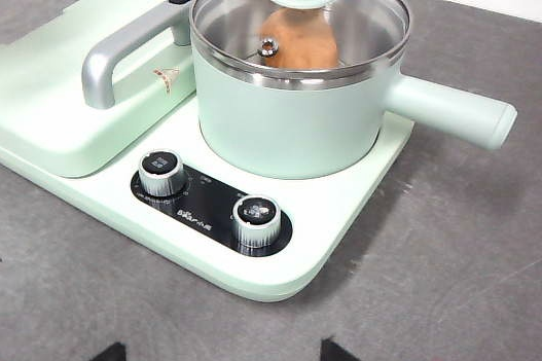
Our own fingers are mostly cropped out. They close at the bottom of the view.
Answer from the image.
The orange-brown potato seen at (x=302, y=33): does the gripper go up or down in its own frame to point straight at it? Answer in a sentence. In gripper coordinates, pointing straight at the orange-brown potato seen at (x=302, y=33) requires the gripper to move up.
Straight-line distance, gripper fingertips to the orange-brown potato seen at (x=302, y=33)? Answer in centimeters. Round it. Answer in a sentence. The gap from the gripper tips to the orange-brown potato seen at (x=302, y=33) is around 29 cm.
